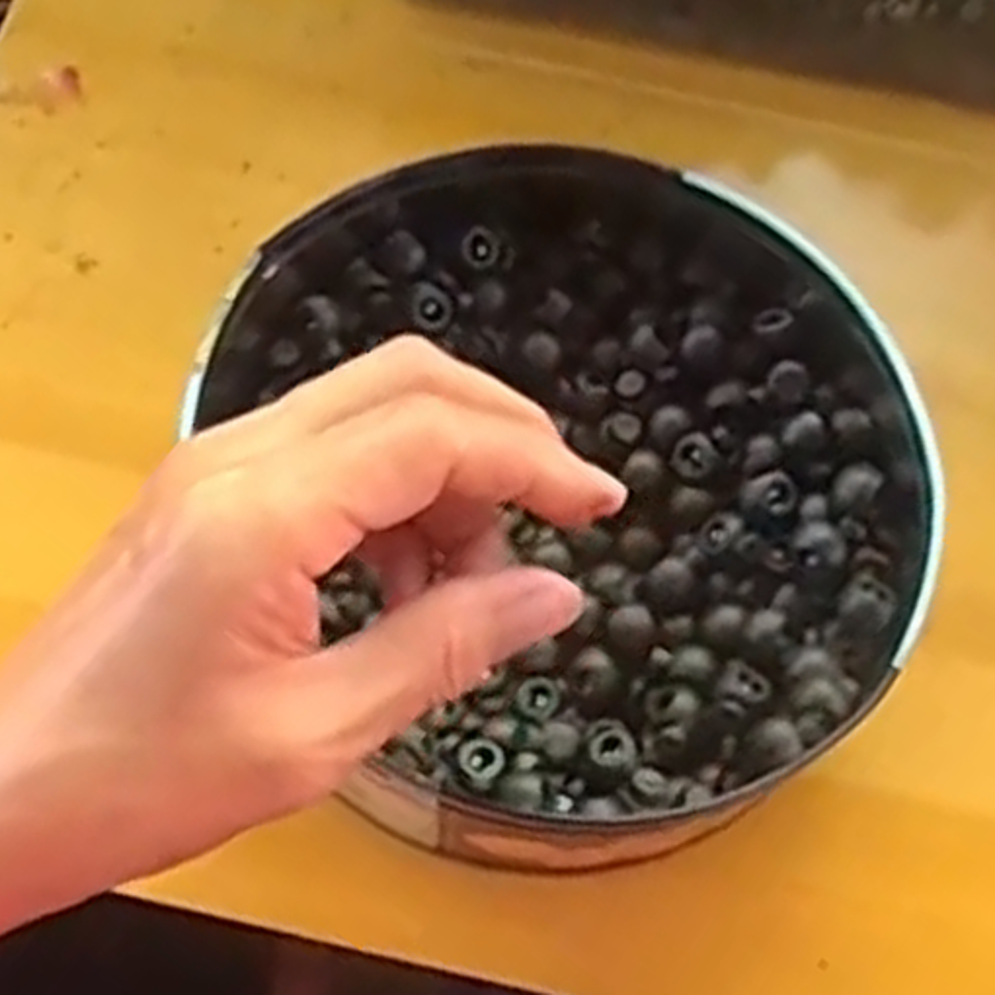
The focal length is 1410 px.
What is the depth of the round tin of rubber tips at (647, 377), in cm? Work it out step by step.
Opposite edges: (178, 430), (935, 434)
Actual size ≈ 21.6 cm
Size in the image = √((935 - 178)² + (434 - 430)²) = 757 px
Depth = focal length · actual size / size in the image = 1410 · 21.6 / 757 = 40.2 cm
